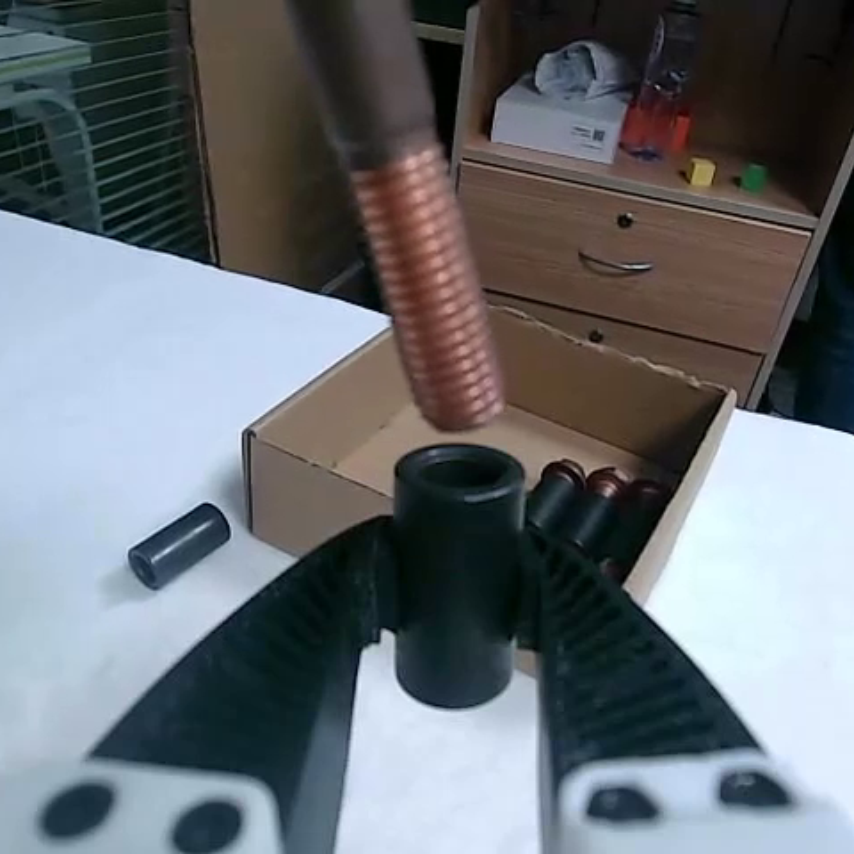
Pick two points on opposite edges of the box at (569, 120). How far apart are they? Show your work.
True size ≈ 18.0 cm
Edges: (497, 106), (619, 131)
Size in pixels = √((619 - 497)² + (131 - 106)²) = 125 px
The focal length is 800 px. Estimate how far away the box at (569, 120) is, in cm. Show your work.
Distance from the camera = focal length · true size / size in pixels = 800 · 18.0 / 125 = 115.2 cm
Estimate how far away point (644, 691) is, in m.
0.09
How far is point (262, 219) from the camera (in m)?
1.29
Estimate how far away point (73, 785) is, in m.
0.07
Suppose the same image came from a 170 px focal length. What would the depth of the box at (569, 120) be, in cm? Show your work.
Distance from the camera = focal length · true size / size in pixels = 170 · 18.0 / 125 = 24.5 cm
